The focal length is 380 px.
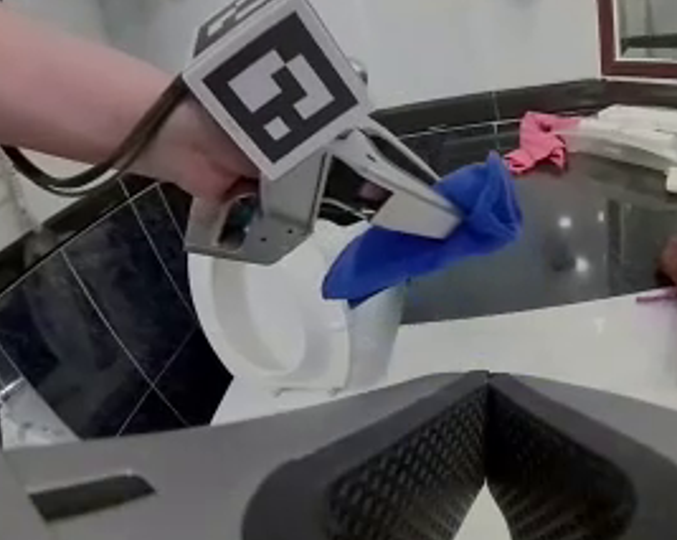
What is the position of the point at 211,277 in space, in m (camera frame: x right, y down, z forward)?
(-0.260, 0.019, 0.840)

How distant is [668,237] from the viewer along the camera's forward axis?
296 mm

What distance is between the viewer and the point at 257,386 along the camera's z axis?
96.1 cm

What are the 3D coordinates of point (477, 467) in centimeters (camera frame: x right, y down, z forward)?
(3.6, 5.9, 10.5)

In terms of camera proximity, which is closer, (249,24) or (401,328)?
(249,24)

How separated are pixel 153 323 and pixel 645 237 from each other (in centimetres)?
113.0

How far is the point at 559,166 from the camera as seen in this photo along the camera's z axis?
508 millimetres

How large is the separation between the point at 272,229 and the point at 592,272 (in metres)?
0.291

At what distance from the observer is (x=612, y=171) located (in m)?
0.437

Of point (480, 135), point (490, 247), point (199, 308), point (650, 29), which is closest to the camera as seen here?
point (490, 247)

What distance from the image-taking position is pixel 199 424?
1.182 meters

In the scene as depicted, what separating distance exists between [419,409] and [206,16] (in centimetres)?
95.5

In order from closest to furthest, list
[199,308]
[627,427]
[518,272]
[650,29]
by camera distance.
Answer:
[627,427] → [518,272] → [650,29] → [199,308]

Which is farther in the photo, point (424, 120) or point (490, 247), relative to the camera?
point (424, 120)

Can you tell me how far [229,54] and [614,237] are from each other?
15.40 inches

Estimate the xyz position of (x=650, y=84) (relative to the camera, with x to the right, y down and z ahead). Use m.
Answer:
(0.537, -0.321, 0.468)

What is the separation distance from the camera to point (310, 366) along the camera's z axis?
875mm

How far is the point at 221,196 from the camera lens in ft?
0.789

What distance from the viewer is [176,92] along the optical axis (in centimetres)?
19.7

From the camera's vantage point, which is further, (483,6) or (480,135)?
(480,135)

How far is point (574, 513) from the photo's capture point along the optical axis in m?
0.068

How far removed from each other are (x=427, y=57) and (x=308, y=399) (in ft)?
2.460
